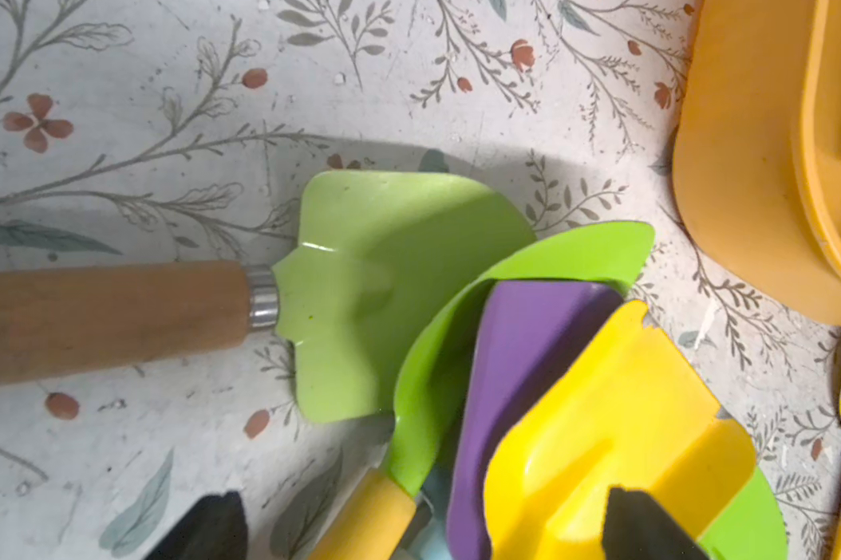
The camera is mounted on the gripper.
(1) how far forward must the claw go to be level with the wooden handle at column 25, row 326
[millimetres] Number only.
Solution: 27
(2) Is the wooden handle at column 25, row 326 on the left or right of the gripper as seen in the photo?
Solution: left
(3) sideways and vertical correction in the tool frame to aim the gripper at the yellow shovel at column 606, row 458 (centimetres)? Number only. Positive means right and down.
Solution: (5.9, 5.0)
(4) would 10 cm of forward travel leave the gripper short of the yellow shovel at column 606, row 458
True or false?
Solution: False
